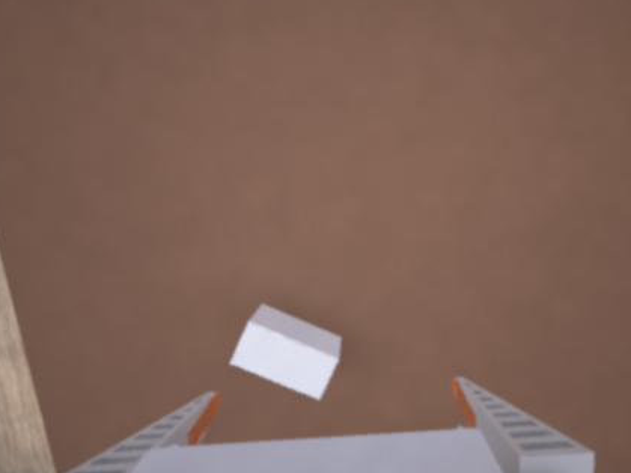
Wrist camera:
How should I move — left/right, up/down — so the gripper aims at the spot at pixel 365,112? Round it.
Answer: Right: 2 cm / up: 15 cm
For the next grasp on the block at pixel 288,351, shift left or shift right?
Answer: Left
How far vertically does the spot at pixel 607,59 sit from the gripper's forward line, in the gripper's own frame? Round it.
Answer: Up: 19 cm
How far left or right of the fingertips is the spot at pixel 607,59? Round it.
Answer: Right: 22 cm
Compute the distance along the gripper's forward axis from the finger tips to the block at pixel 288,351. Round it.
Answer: 12 cm
